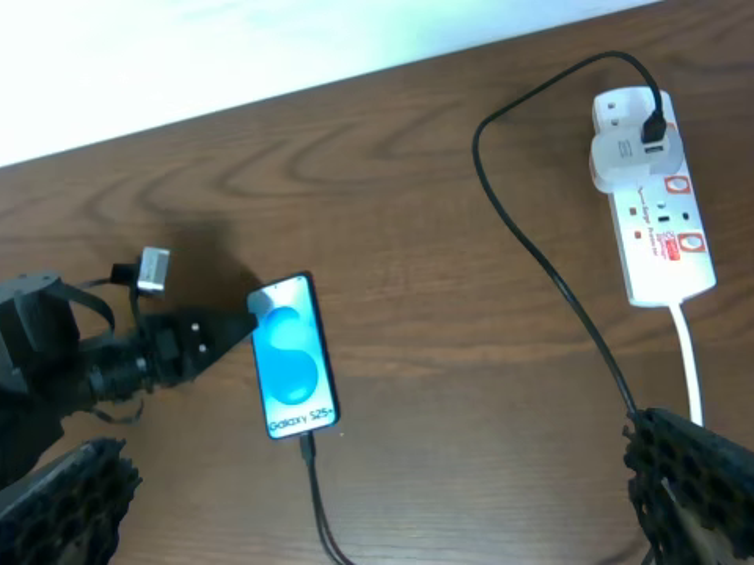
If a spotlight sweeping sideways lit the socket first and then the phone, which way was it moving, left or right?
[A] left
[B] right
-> [A]
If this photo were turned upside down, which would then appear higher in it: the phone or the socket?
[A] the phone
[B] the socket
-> [A]
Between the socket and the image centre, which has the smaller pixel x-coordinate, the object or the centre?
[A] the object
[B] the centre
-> [B]
